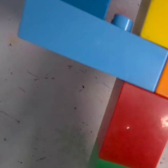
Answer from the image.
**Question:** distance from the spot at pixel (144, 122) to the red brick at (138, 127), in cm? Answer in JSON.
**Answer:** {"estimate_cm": 0.4}

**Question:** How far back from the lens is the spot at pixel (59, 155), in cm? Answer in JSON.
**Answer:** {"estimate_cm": 15.9}

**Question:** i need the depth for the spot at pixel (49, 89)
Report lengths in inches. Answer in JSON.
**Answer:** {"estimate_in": 6.7}

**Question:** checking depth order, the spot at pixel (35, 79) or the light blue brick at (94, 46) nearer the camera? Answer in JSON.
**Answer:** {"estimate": "light blue brick at (94, 46)"}

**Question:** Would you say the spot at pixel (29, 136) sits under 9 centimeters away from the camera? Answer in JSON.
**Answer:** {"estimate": false}

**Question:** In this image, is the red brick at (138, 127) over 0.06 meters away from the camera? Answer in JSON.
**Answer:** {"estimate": true}

